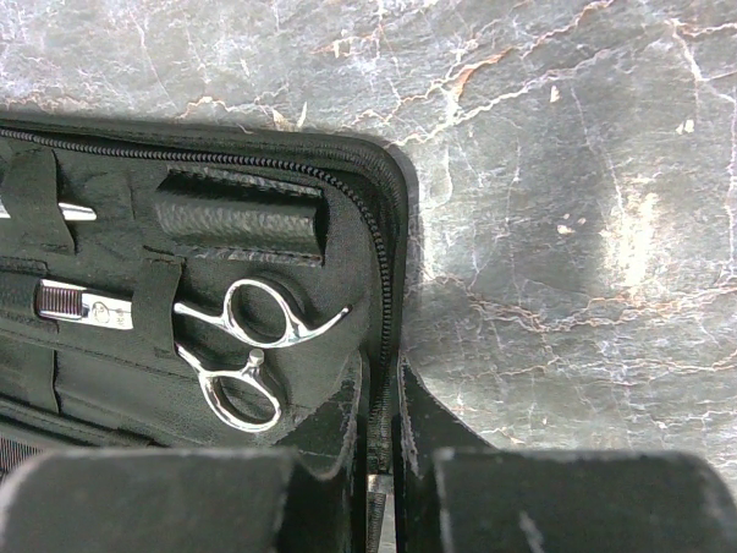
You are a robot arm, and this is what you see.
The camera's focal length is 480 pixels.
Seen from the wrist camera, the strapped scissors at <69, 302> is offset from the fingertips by 11.7 centimetres to the left.
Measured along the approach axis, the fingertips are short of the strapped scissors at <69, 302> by 3.2 centimetres.
